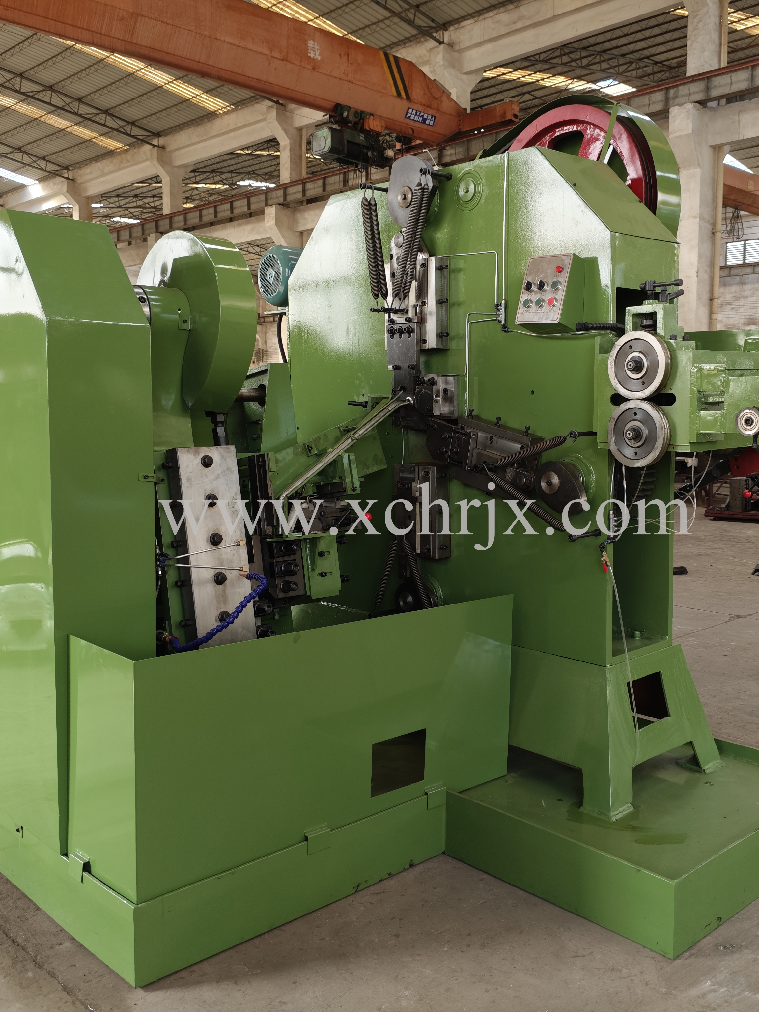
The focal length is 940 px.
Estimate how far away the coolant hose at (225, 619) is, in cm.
221.1
